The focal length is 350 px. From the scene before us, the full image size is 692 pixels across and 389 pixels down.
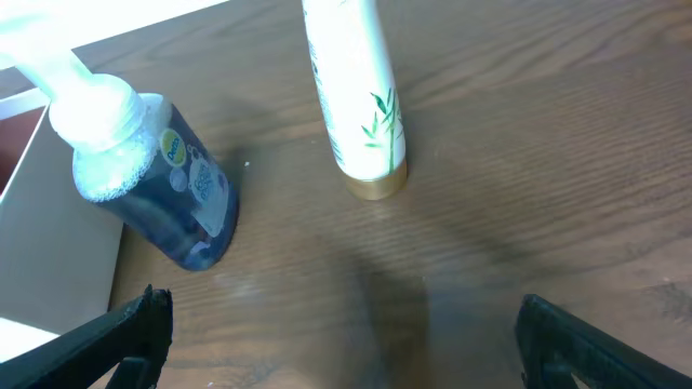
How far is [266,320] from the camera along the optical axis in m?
0.218

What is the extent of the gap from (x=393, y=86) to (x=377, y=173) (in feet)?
0.184

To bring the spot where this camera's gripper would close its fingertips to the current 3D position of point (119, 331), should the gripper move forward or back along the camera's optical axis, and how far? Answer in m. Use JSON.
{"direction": "back", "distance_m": 0.021}

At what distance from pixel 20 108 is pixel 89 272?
0.483 ft

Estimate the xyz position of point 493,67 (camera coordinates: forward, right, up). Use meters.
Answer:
(0.309, 0.133, 0.111)

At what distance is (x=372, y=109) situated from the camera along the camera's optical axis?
0.190 metres

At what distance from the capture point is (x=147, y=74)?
1.464 ft

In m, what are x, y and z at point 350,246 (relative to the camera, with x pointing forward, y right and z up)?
(0.235, 0.005, -0.036)

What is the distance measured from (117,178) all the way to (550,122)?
28.6cm

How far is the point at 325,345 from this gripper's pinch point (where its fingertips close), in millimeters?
119

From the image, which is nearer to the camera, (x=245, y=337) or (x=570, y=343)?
(x=570, y=343)

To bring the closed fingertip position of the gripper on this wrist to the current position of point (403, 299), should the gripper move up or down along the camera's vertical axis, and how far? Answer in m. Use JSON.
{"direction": "down", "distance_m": 0.028}

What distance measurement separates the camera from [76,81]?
0.169 m

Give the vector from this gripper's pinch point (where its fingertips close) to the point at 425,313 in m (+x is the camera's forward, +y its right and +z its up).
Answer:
(0.104, 0.047, -0.034)

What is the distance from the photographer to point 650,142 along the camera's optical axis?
0.231 m

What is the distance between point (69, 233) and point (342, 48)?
0.219 meters

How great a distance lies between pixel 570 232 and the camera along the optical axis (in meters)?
0.207

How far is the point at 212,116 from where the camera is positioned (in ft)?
1.180

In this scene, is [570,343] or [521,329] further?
[521,329]

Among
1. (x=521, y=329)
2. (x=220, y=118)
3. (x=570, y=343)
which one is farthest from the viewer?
(x=220, y=118)

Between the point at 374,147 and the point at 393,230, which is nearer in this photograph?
the point at 374,147

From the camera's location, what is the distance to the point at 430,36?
0.357m

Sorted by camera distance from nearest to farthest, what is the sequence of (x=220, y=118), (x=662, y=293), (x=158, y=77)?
(x=662, y=293), (x=220, y=118), (x=158, y=77)

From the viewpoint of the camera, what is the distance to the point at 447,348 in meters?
0.186

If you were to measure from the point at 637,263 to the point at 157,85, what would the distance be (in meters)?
0.480

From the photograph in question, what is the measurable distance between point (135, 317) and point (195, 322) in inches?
6.55

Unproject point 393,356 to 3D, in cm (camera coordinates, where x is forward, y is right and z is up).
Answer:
(19.0, 2.7, -8.9)
